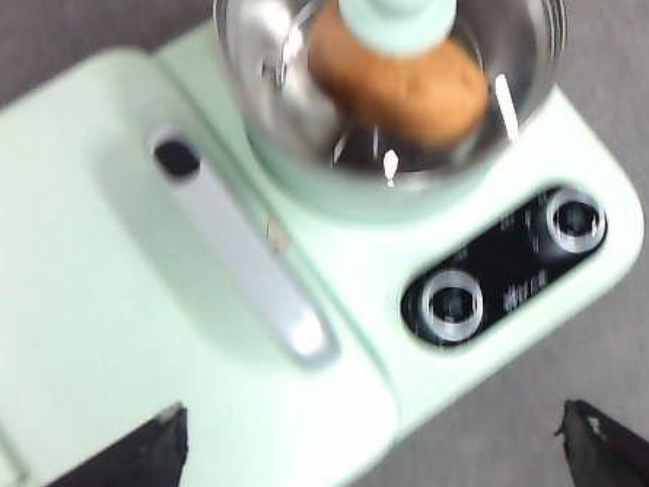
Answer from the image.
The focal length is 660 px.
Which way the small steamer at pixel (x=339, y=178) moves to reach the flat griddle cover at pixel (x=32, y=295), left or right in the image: left.
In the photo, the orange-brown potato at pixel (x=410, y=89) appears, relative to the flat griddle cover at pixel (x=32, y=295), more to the right.
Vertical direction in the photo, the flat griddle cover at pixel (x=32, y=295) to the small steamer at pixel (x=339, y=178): up.
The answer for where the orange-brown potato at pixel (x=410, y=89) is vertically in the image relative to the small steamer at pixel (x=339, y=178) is up.
